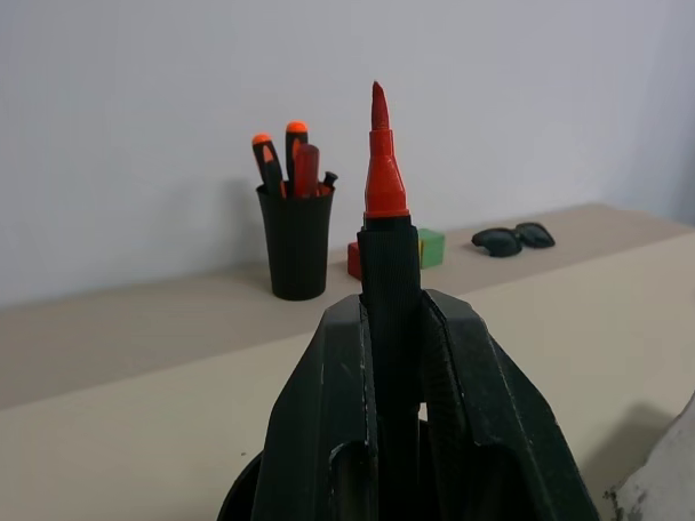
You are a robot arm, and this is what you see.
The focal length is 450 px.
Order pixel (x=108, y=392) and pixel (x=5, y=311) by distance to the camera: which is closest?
Pixel (x=108, y=392).
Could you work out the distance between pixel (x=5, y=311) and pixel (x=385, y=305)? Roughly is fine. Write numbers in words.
Five hundred four millimetres.
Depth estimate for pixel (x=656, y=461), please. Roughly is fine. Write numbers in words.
Two hundred forty-four millimetres.
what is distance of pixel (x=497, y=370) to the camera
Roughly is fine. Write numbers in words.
Sixty-eight millimetres.
